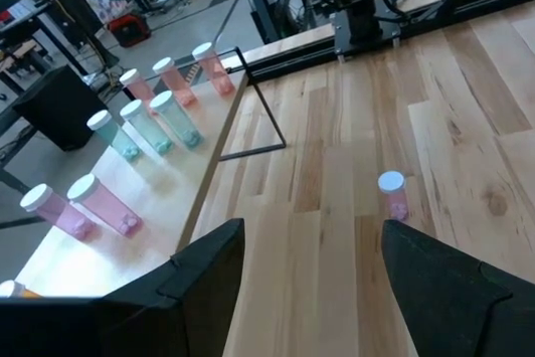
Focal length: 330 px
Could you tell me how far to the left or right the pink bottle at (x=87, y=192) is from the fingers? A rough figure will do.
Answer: 7 in to the left.
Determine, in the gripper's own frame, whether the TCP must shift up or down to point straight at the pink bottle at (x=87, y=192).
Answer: Down.
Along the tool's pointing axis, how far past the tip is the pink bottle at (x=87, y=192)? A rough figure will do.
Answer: Approx. 6 in.
